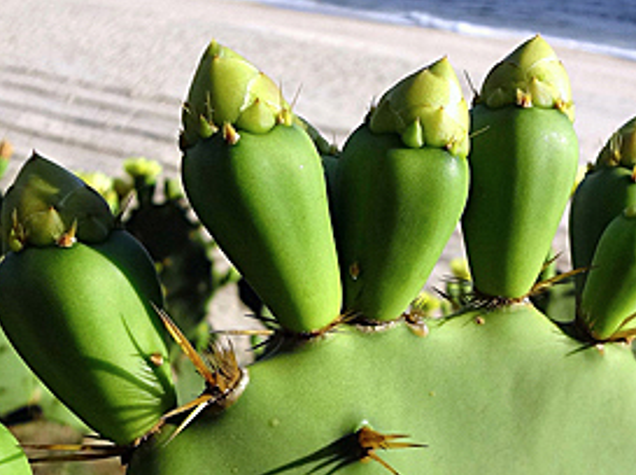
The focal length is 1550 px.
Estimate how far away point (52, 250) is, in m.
0.368
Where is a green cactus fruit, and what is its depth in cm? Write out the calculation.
Pixel: (262, 189)
Opposite edges: (208, 47), (315, 331)
Size in pixels = sqrt((315 - 208)^2 + (331 - 47)^2) = 303 px
Actual size: about 7.5 cm
Distance from the camera = focal length * actual size / size in pixels = 1550 * 7.5 / 303 = 38.4 cm
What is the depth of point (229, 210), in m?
0.383
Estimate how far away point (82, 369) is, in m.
0.376
